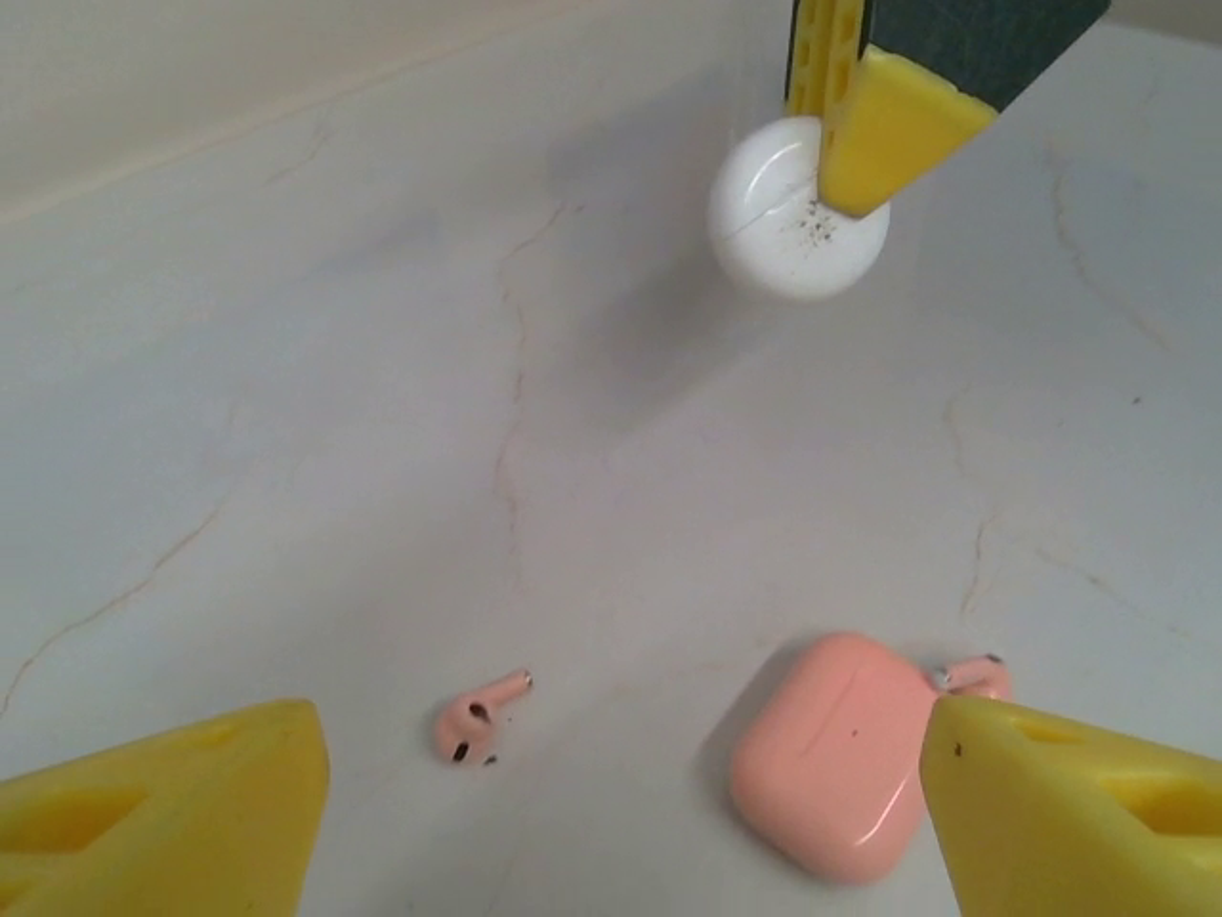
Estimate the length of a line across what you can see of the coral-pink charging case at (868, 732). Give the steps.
Physical size ≈ 5.7 cm
Endpoints: (784, 851), (915, 667)
Apparent size = √((915 - 784)² + (851 - 667)²) = 226 px
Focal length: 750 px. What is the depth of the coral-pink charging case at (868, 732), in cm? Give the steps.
Distance from the camera = focal length × physical size / apparent size = 750 × 5.7 / 226 = 18.9 cm
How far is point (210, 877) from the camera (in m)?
0.067
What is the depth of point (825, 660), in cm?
19.9
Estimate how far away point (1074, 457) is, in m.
0.265
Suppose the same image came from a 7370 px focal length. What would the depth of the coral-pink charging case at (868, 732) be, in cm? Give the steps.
Distance from the camera = focal length × physical size / apparent size = 7370 × 5.7 / 226 = 185.9 cm
